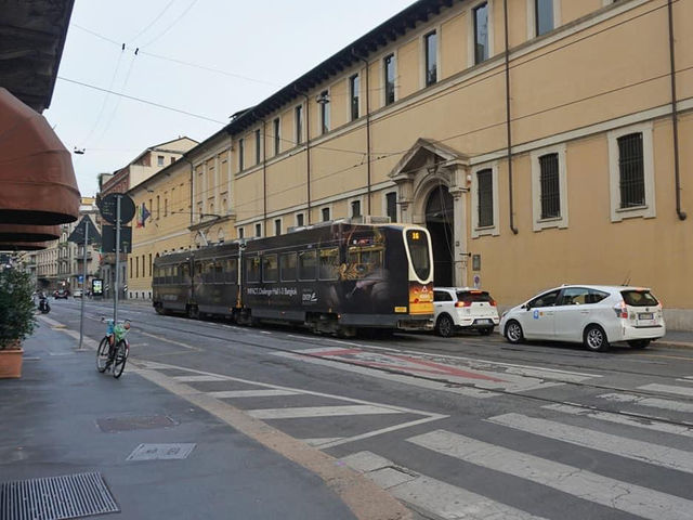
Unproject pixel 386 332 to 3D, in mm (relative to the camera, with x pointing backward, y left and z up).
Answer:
(-20594, -1332, -2426)

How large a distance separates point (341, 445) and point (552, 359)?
808 centimetres

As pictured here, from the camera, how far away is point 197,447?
600cm

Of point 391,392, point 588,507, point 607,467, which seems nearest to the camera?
point 588,507

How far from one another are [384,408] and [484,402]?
1.41 metres

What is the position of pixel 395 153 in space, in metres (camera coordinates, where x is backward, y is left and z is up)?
(-30.39, -2.45, 5.30)

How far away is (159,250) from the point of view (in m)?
67.3

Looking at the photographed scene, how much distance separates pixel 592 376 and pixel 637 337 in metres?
4.59

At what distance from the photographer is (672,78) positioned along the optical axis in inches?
740

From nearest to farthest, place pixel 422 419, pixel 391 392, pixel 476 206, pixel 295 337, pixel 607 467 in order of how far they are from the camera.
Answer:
pixel 607 467 → pixel 422 419 → pixel 391 392 → pixel 295 337 → pixel 476 206

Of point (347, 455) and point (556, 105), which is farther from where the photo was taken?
point (556, 105)

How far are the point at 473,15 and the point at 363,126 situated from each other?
8.75m

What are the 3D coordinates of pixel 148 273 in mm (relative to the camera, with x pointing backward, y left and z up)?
(-69562, 22488, -1540)

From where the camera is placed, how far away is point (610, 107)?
20.7 meters

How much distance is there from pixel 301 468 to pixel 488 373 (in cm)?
645

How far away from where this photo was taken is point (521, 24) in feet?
78.8

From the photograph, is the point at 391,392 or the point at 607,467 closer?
the point at 607,467

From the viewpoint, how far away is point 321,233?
1989 centimetres

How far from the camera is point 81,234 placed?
15.4m

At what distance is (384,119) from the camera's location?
3130 centimetres

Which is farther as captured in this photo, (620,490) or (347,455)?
(347,455)

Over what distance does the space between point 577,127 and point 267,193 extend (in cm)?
2582

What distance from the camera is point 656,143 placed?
1931 cm
